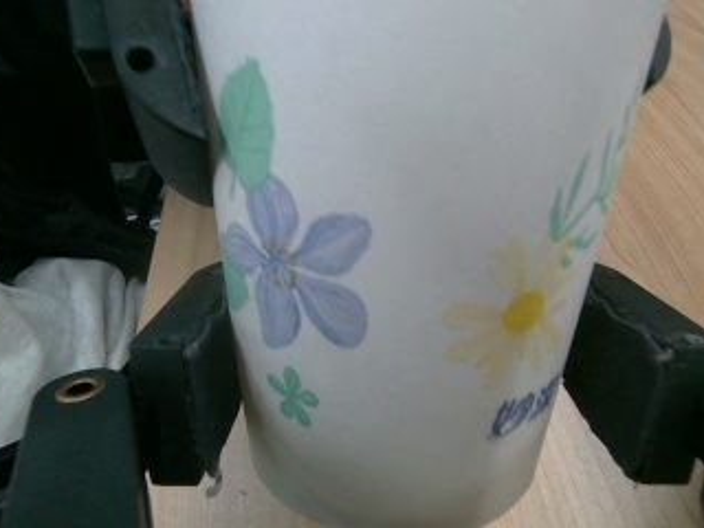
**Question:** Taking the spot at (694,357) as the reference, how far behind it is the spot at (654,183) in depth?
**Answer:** 19.6 centimeters

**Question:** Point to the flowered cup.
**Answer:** (414,221)

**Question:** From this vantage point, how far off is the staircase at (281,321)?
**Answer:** I can't see the staircase here.

